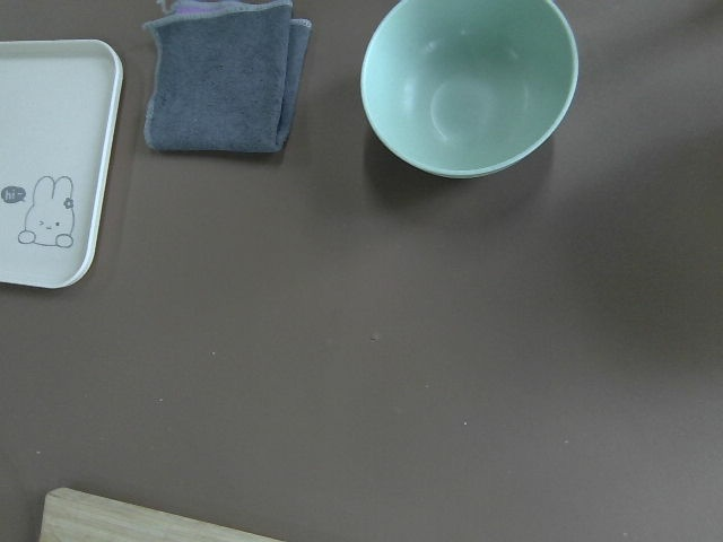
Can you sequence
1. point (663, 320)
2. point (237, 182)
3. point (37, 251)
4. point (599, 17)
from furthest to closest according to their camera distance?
1. point (37, 251)
2. point (237, 182)
3. point (599, 17)
4. point (663, 320)

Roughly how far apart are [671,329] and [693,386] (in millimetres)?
37

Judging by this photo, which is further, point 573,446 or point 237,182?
point 237,182

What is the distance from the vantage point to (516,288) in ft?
1.170

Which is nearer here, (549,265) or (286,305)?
(549,265)

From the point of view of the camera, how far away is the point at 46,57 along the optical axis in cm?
48.4

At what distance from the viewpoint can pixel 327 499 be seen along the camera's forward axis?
1.219 ft

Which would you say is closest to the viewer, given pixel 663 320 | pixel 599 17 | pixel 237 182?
pixel 663 320

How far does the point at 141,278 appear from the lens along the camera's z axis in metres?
0.431

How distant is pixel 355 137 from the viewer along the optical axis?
0.399 m

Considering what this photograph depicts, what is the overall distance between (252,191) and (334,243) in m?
0.082

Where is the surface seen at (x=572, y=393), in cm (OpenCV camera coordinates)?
(13.6, 8.1, 34.0)

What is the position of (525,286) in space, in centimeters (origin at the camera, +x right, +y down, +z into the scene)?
(11.1, 1.1, 35.5)

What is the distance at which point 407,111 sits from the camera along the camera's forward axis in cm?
37.6

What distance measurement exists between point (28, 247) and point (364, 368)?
0.323m

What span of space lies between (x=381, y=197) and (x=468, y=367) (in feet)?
0.452

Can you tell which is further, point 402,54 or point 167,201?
point 167,201

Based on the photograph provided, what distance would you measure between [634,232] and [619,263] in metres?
0.023

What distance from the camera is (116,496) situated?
413 millimetres

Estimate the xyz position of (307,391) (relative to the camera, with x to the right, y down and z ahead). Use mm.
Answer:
(-41, 90, 385)

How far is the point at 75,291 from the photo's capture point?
1.464 ft

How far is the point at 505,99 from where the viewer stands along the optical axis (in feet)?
1.209

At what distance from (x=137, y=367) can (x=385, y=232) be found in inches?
9.03
